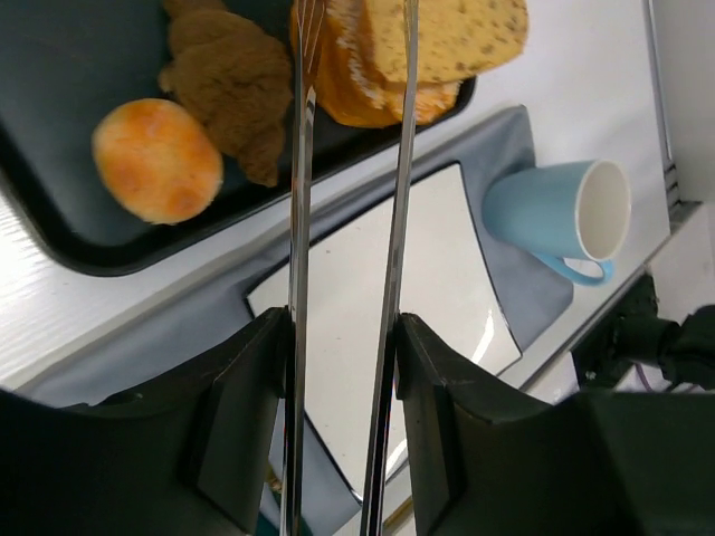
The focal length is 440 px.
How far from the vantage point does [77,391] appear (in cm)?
24.7

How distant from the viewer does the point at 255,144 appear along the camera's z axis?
0.813 feet

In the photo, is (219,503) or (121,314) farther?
(121,314)

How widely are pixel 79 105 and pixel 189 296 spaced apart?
0.123 m

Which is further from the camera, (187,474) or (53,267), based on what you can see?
(53,267)

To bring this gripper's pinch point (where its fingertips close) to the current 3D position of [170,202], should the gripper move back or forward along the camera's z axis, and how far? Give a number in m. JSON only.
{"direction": "forward", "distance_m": 0.094}

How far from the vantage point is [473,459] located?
0.185 feet

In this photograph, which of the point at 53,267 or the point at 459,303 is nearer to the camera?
the point at 53,267

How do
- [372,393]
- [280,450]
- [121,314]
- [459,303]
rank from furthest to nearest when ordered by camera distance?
[459,303]
[372,393]
[280,450]
[121,314]

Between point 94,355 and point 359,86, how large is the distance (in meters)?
0.220

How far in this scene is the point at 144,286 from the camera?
27.0 centimetres

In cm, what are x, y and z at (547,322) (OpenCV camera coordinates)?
(21.1, 5.6, 48.5)

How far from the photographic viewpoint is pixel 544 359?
508 millimetres

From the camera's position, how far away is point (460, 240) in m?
0.392

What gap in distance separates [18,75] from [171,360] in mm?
176

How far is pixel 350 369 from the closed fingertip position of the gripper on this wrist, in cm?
20.8

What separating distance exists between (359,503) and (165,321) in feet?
0.735

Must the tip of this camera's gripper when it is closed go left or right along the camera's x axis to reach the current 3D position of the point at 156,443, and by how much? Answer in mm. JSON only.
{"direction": "left", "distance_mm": 20}

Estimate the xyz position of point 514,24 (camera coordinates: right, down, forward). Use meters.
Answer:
(0.095, -0.150, 0.262)

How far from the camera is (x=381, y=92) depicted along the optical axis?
262 millimetres

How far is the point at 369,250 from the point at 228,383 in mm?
261

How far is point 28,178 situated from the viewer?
22.9 cm

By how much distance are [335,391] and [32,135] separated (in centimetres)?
25.3

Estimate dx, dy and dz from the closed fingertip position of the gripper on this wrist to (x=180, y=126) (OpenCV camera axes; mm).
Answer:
(-90, -96, 88)

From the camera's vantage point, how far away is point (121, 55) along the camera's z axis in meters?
0.248

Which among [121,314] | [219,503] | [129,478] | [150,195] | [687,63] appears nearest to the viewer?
[129,478]

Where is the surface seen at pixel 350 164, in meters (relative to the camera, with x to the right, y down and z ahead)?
(-0.005, -0.077, 0.316)
